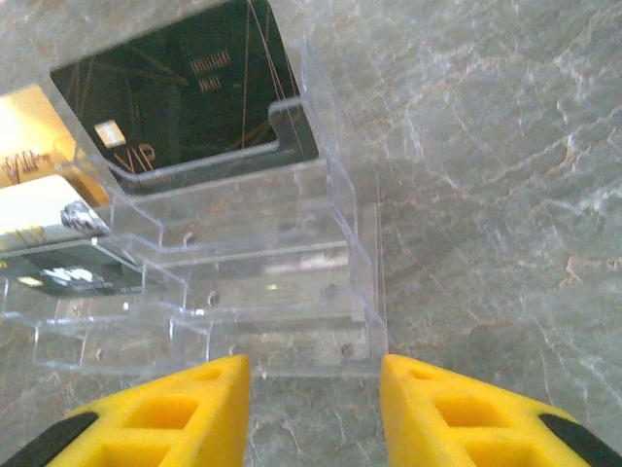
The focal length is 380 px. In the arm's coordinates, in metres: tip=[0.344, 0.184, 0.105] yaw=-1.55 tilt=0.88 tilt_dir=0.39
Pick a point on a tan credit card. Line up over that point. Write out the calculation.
Tan credit card: pixel (37, 143)
Spot straight below the gripper: (396, 371)
Offset right in the image ~ -0.125 m
Offset up in the image ~ 0.092 m
Image right, in the arm's axes = (cos(yaw), sin(yaw)) = (cos(-1.55), sin(-1.55)) = (0.021, -1.000)
Image up, in the arm's axes = (-sin(yaw), cos(yaw)) = (1.000, 0.021)
Move = offset right * image right + offset up * image up = -0.125 * (0.021, -1.000) + 0.092 * (1.000, 0.021) = (0.089, 0.127) m
New position = tip + move = (0.344, 0.184) + (0.089, 0.127) = (0.433, 0.311) m
Distance to move = sqrt(0.089**2 + 0.127**2) = 0.155 m
Lined up before the move (within 0.02 m)? 0.155 >= 0.02, so no
